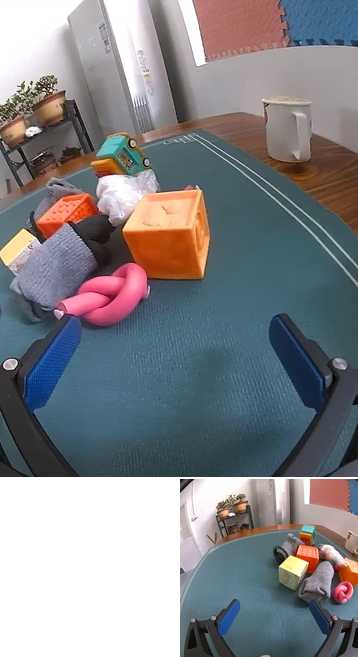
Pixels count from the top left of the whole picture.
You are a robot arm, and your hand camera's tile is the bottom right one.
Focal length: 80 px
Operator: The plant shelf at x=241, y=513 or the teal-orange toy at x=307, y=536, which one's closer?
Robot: The nearer one is the teal-orange toy.
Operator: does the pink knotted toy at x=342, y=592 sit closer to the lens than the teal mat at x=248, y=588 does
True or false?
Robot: True
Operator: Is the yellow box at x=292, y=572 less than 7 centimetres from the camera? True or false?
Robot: False
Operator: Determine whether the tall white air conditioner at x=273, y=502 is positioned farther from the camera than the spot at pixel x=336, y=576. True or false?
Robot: True
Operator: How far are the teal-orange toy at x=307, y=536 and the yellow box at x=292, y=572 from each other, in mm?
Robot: About 191 millimetres, straight-line.
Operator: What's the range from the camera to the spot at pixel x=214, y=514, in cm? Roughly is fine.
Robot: It's about 118 centimetres away.
